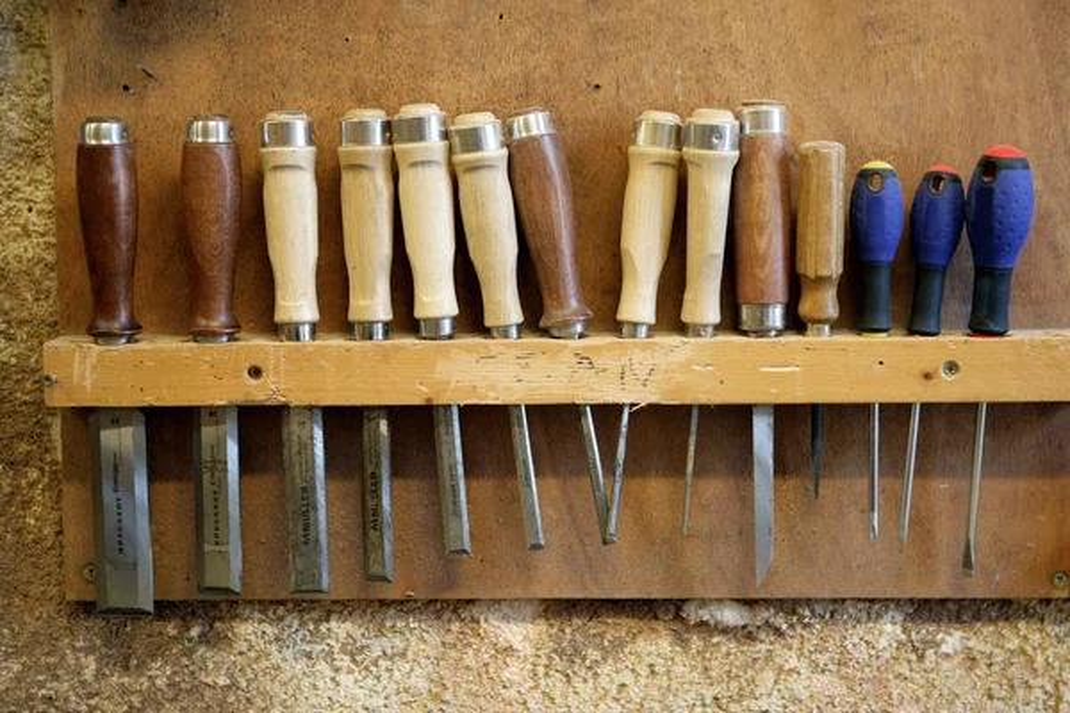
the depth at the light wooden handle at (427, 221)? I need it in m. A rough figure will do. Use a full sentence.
The light wooden handle at (427, 221) is at a depth of 1.15 meters.

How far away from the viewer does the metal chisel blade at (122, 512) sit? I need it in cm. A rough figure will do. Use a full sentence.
The metal chisel blade at (122, 512) lies at roughly 118 centimeters from the camera.

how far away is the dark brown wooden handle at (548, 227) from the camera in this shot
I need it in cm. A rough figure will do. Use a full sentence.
In camera coordinates, the dark brown wooden handle at (548, 227) has a depth of 115 centimeters.

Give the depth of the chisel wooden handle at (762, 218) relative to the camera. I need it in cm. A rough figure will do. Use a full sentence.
Measured from the camera, the chisel wooden handle at (762, 218) is 115 centimeters away.

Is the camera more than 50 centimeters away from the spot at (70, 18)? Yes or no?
yes

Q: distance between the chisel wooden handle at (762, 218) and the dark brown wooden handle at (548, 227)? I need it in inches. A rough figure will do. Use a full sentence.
distance from the chisel wooden handle at (762, 218) to the dark brown wooden handle at (548, 227) is roughly 5 inches

